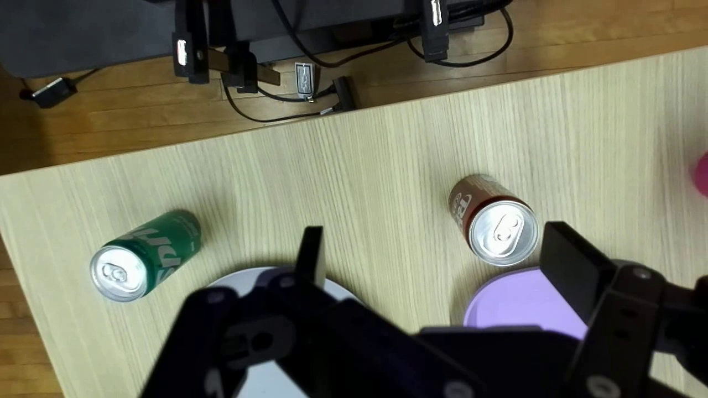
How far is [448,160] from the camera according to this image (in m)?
0.42

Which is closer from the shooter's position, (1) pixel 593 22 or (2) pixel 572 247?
(2) pixel 572 247

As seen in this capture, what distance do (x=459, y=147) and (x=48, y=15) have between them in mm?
406

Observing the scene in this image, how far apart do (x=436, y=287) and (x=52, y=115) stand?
4.716ft

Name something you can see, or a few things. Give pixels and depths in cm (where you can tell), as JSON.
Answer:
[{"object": "Sprite can", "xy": [146, 257], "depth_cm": 35.7}, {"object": "lilac dish", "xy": [517, 304], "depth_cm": 44.0}, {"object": "Dr Pepper can", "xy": [489, 221], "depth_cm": 32.3}, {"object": "magenta cup", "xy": [701, 176]}, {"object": "gray plate", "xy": [265, 381], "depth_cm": 48.3}]

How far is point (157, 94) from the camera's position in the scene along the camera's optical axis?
127.6 cm

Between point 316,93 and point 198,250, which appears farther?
point 316,93

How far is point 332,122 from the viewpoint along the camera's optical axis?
1.370 ft

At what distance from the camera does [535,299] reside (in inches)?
17.21

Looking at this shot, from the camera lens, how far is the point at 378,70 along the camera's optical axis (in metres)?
1.18

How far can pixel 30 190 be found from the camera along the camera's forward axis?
1.527ft

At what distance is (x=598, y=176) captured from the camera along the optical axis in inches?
16.09

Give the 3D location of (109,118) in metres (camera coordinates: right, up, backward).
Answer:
(-0.799, 0.261, -1.310)

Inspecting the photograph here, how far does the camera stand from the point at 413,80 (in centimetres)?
117.0

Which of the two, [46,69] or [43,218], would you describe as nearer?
[46,69]

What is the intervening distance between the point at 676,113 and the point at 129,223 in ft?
1.91

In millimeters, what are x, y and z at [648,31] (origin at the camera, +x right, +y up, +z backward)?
(776, 449, -1081)

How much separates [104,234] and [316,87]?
0.83 metres
